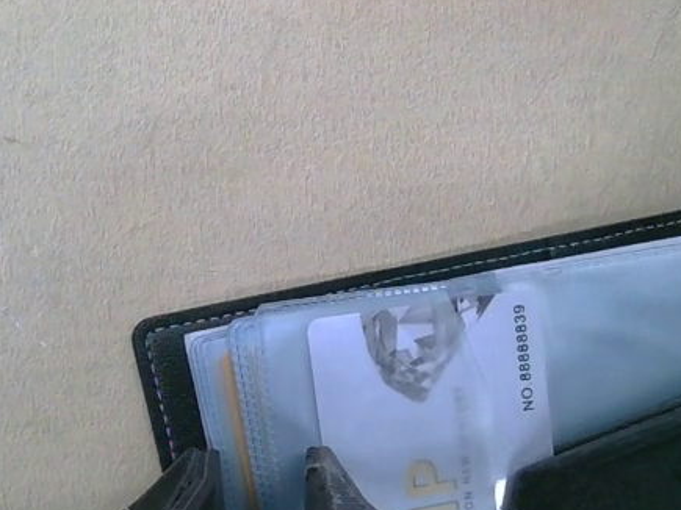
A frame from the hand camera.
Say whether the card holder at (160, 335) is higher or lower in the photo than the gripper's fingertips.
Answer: higher
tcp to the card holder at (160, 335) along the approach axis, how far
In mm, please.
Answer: 23mm
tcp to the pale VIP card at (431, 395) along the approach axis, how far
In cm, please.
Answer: 1.6cm
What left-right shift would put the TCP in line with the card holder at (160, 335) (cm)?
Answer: 2.3cm left
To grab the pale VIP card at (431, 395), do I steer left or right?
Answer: right
